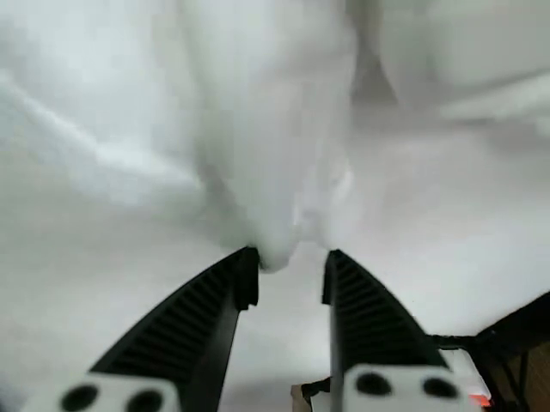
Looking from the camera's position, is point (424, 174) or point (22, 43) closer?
point (22, 43)

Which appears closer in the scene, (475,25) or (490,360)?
(475,25)

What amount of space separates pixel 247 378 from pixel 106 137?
0.532 feet

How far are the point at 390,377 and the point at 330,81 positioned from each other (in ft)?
0.276

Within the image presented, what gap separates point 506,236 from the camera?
17.0 centimetres

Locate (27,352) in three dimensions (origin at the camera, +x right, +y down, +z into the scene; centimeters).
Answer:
(-11.9, 7.1, 18.7)

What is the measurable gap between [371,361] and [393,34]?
0.289ft

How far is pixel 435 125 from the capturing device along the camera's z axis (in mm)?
131

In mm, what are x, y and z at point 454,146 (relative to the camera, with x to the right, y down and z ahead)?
(63, -21, 137)

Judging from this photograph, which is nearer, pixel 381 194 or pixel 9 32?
pixel 9 32

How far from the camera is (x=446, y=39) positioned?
113 mm

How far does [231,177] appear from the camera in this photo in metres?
0.135

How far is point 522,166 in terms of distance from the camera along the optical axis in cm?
14.6

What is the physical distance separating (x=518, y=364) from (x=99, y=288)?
0.792 feet

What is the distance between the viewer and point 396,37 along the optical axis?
11.2cm

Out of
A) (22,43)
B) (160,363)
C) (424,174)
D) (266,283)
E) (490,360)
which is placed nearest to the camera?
(160,363)

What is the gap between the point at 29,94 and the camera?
113mm

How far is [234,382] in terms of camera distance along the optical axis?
8.90 inches

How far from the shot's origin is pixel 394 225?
15.9 cm

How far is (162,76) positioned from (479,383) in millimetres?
237

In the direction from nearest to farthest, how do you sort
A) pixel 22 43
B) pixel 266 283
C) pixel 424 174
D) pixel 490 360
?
1. pixel 22 43
2. pixel 424 174
3. pixel 266 283
4. pixel 490 360

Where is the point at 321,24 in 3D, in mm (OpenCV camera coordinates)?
(13, -51, 109)

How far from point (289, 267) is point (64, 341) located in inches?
4.47
